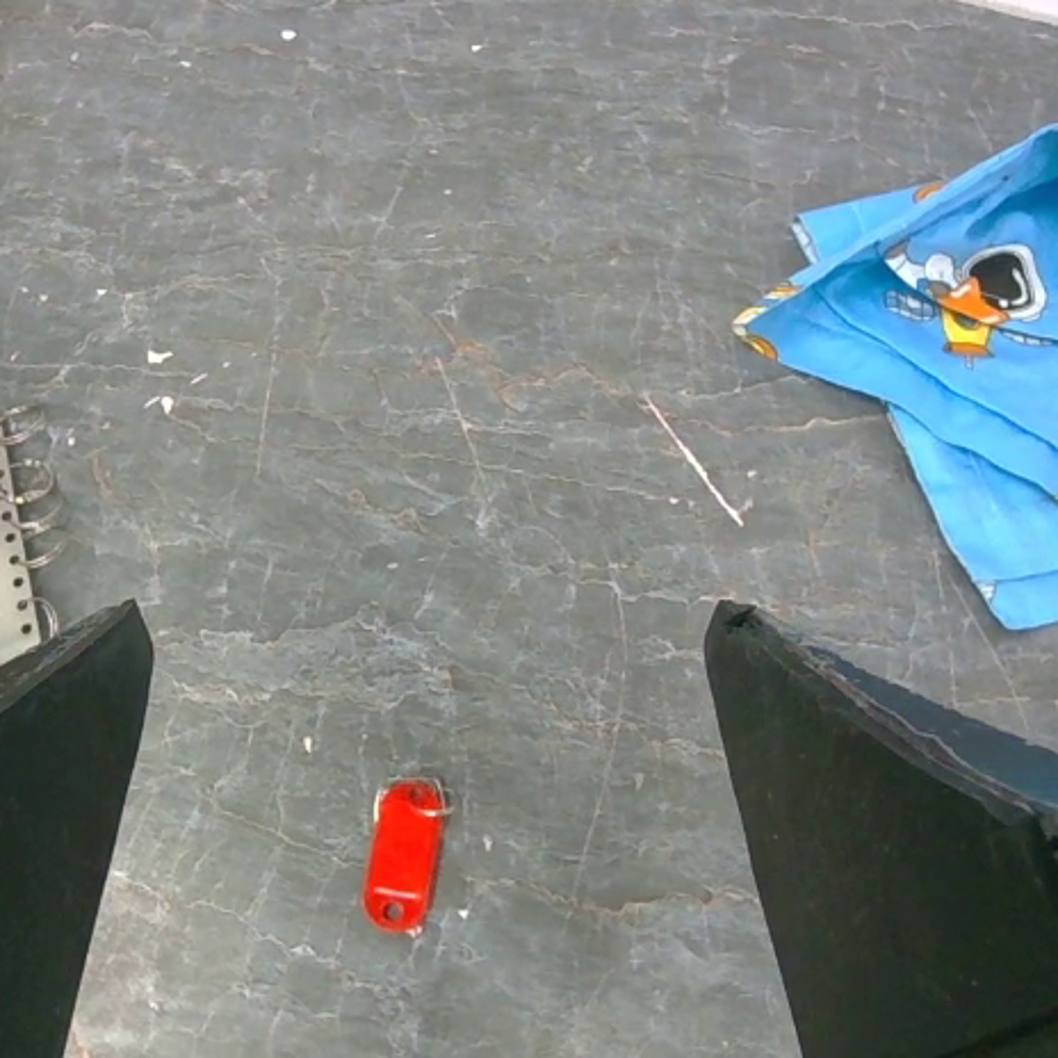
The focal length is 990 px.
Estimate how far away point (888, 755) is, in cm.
9.2
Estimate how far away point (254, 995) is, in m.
0.32
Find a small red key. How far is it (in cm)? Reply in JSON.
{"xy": [411, 806], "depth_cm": 34.0}
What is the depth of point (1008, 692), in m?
0.36
